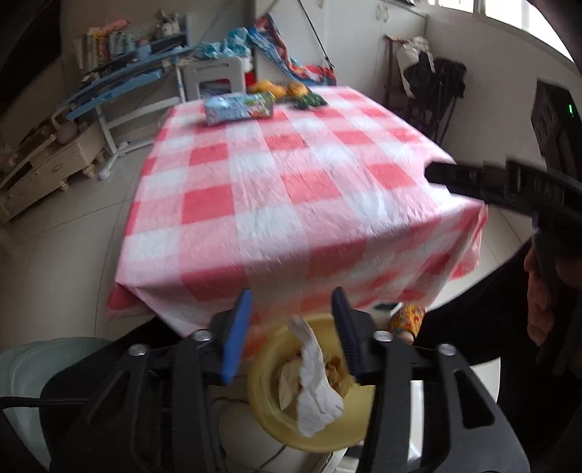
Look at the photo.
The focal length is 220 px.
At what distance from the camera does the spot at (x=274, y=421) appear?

It's 24.5 centimeters away.

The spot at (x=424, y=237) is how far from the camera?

Looks like 24.5 centimeters.

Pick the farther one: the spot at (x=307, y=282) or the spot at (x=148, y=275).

the spot at (x=307, y=282)

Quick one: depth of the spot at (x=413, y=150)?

31.5 centimeters, roughly.

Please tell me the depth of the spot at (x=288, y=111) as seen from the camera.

It's about 40.0 centimeters away.

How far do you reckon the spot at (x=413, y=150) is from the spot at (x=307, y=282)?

The distance is about 28.0 centimeters.

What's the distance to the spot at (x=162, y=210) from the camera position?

The spot at (x=162, y=210) sits about 21.8 centimeters away.

